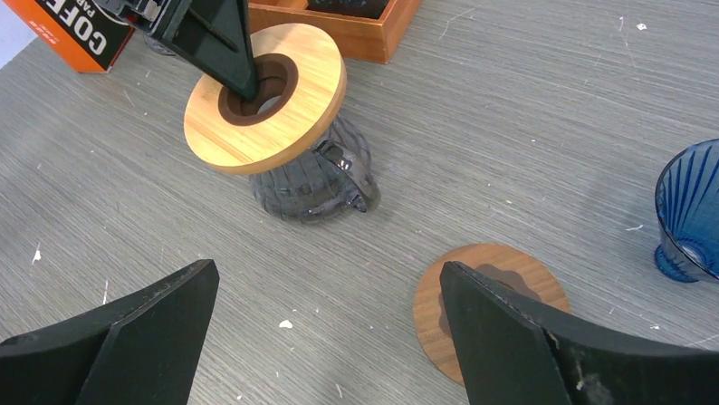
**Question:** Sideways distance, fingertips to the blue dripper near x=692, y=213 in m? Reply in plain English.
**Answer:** Close to 0.235 m right.

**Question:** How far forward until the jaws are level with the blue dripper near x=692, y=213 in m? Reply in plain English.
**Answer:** Roughly 0.083 m ahead of the tips.

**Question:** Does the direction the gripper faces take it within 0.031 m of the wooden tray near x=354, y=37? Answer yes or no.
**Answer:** No.

